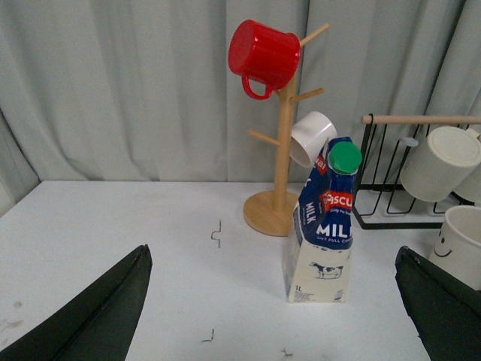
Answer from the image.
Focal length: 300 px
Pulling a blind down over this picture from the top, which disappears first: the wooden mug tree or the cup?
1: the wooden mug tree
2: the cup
2
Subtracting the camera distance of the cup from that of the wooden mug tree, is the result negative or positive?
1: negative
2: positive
2
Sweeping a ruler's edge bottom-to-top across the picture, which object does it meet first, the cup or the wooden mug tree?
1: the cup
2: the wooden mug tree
2
